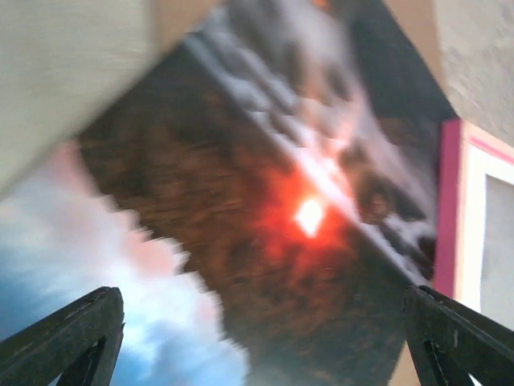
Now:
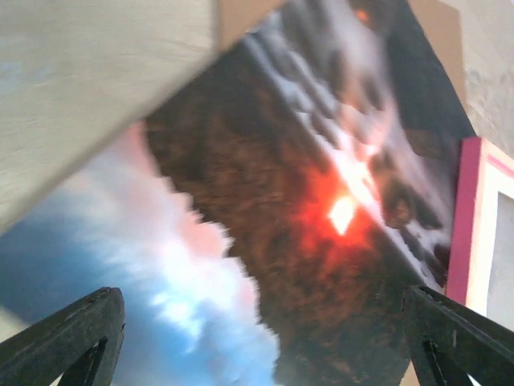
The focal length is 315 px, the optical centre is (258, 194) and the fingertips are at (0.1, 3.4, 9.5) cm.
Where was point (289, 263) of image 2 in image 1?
[253, 272]
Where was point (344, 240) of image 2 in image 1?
[315, 243]
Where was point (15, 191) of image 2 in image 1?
out of view
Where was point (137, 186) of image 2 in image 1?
[73, 208]
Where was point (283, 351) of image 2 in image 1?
[253, 366]
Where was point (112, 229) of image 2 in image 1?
[46, 257]
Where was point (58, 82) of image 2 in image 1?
out of view
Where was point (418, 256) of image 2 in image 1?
[401, 250]
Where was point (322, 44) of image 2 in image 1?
[275, 37]
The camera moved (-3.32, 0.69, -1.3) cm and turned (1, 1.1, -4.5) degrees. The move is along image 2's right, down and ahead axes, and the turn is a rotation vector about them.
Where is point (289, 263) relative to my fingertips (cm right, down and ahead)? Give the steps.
Same point in image 1: (253, 272)
Lens distortion: small
With the camera's turn undone = (253, 272) rotated by (-1, -1.1, 4.5) degrees = (241, 277)
Disparity in x = 241 - 289 = -48 px
Pixels from centre = 241 - 258 = -17 px
Depth = (focal length * move right - pixels from centre * move ahead) / disparity = (315 * (-3.32) - (-17) * (-1.3)) / (-48) = (-1045.8 - 22.1) / (-48) = -1067.9 / (-48) = 22.2 cm
Right of the camera = (x - centre x) * depth / focal length = (289 - 258) * 22.2 / 315 = 2.2 cm
Down from the camera = (y - centre y) * depth / focal length = (263 - 194) * 22.2 / 315 = 4.9 cm
From the fingertips = (right, down, depth) - fingertips = (2.2, 4.9, 22.2) - (0.1, 3.4, 9.5) = (2.1, 1.5, 12.7) cm
Would the fingertips close on that exact spot? no
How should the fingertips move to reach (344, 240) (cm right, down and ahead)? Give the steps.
Same point in image 1: (315, 243)
Lens distortion: small
With the camera's turn undone = (315, 243) rotated by (-1, -1.1, 4.5) degrees = (305, 253)
Disparity in x = 305 - 344 = -39 px
Pixels from centre = 305 - 258 = 47 px
Depth = (focal length * move right - pixels from centre * move ahead) / disparity = (315 * (-3.32) - 47 * (-1.3)) / (-39) = (-1045.8 - (-61.1)) / (-39) = -984.7 / (-39) = 25.2 cm
Right of the camera = (x - centre x) * depth / focal length = (344 - 258) * 25.2 / 315 = 6.9 cm
Down from the camera = (y - centre y) * depth / focal length = (240 - 194) * 25.2 / 315 = 3.7 cm
From the fingertips = (right, down, depth) - fingertips = (6.9, 3.7, 25.2) - (0.1, 3.4, 9.5) = (6.8, 0.3, 15.7) cm
Would the fingertips close on that exact spot? no
